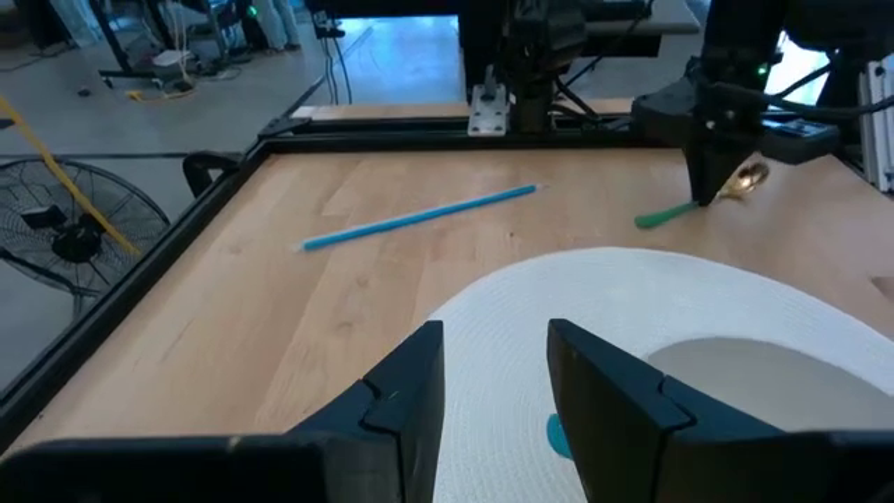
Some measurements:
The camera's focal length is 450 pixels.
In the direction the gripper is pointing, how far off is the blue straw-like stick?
14.4 inches.
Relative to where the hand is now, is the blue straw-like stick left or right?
Left.
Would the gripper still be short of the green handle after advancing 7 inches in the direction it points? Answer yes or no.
Yes.
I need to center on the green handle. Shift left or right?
Right.
